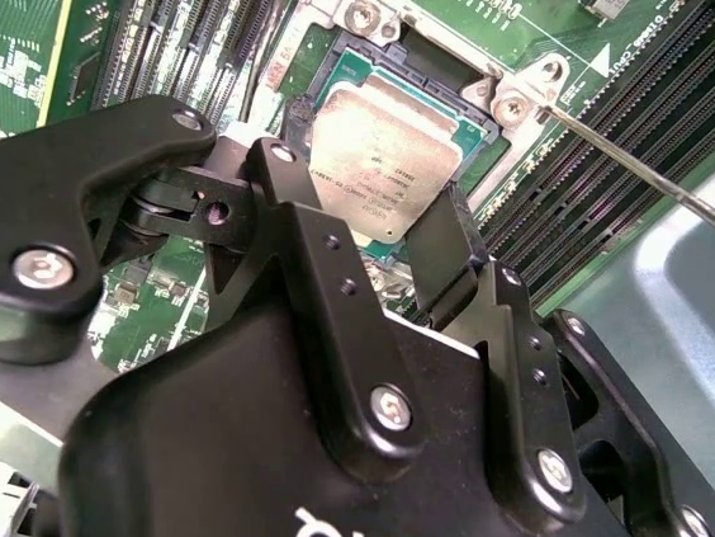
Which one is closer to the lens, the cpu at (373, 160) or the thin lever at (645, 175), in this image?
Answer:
The thin lever.
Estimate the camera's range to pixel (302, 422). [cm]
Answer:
6.8 centimetres.
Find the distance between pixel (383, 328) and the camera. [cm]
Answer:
8.0 centimetres.
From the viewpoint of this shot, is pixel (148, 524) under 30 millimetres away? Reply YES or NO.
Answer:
NO.
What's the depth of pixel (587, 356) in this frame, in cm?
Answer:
11.9 centimetres.
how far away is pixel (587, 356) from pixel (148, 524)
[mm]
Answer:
102 millimetres.
